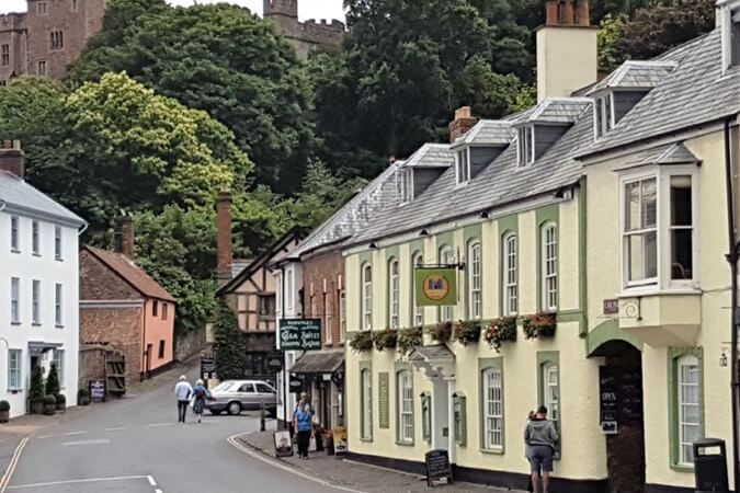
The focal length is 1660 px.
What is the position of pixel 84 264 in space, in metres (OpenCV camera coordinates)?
(-12.86, 0.82, 75.00)

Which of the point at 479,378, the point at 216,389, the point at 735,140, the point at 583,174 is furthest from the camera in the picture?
the point at 216,389

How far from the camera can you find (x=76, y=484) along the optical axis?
34.2m

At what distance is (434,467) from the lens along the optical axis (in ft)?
109

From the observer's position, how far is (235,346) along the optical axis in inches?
2849

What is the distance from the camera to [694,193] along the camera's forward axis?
2472cm

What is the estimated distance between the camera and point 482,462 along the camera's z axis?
33.2 metres

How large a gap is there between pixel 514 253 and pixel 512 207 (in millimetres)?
963

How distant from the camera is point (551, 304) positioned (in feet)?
99.7

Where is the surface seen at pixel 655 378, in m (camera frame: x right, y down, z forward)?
(4.50, 2.08, 26.22)

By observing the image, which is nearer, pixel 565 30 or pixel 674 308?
pixel 674 308

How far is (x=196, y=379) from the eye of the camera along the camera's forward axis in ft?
248

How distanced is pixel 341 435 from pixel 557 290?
1434cm

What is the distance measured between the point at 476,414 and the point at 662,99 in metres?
8.95

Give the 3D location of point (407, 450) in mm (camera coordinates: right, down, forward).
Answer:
(848, 4652, 37812)

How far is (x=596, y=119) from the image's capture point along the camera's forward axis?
1154 inches

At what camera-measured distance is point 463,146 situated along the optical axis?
36625 mm

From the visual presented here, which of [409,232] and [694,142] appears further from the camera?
[409,232]

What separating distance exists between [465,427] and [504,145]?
6.61 meters

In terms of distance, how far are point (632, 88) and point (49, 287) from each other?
133 feet

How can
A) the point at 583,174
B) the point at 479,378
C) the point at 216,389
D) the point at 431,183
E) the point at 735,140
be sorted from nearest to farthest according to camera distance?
the point at 735,140
the point at 583,174
the point at 479,378
the point at 431,183
the point at 216,389

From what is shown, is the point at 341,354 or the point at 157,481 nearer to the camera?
the point at 157,481

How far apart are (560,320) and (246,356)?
43943 millimetres
